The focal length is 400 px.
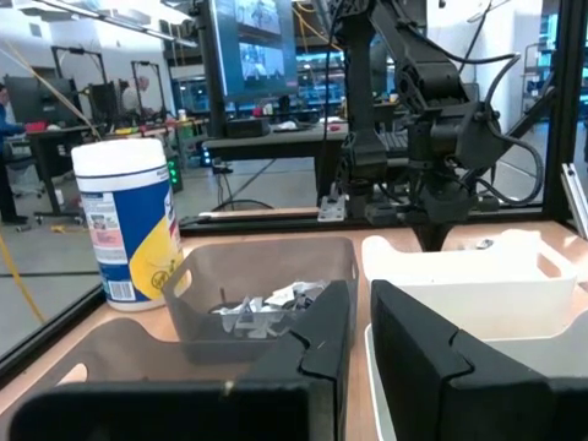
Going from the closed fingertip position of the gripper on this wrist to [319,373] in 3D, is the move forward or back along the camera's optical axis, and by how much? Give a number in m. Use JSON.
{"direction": "back", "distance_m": 0.050}

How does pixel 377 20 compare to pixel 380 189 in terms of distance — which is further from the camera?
pixel 380 189

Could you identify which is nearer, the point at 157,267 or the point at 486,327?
the point at 486,327

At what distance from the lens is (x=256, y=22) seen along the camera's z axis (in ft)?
4.176

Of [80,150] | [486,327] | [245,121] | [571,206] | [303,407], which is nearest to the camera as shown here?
[303,407]

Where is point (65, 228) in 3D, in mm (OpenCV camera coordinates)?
(-2431, 87, 4371)

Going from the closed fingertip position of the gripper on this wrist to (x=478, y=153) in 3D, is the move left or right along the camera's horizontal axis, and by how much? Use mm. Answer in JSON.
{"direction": "right", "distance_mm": 194}

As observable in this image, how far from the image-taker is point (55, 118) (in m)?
4.577

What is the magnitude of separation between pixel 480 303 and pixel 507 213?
17.74 inches

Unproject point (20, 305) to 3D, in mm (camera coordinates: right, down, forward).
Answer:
(-1797, 562, 2701)

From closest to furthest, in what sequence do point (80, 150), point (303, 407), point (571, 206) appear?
point (303, 407), point (80, 150), point (571, 206)

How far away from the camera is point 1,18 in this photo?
4.598 meters

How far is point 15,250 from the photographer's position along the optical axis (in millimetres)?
3792

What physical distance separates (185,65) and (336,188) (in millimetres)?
4872

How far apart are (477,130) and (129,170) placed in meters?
0.398

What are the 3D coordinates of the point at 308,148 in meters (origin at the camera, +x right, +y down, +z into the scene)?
(0.040, -0.195, 1.085)

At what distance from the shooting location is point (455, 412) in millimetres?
53

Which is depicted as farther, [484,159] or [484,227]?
[484,227]

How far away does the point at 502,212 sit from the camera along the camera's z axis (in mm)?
734

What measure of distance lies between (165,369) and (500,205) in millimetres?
670

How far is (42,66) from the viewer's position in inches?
194.80

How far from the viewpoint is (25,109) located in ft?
14.388

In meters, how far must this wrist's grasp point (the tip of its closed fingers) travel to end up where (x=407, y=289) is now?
0.261

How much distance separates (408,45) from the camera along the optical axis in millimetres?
505

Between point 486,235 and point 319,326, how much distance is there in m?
0.680

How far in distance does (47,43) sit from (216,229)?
537.1 cm

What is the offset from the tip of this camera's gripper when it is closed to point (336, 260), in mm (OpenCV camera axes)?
(35, 29, 374)
